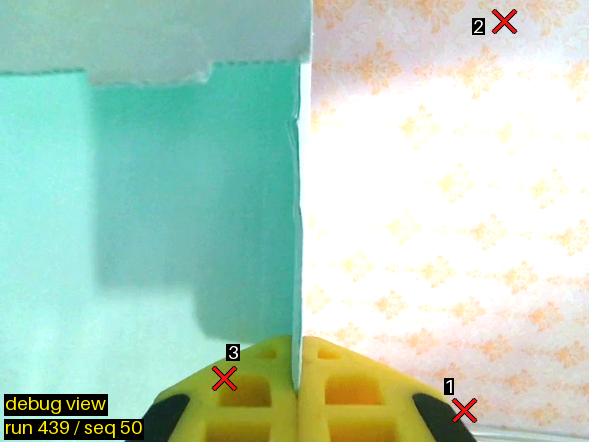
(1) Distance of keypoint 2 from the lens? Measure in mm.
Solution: about 409 mm
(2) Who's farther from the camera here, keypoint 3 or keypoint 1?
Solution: keypoint 1
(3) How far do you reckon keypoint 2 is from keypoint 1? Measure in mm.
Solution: about 642 mm
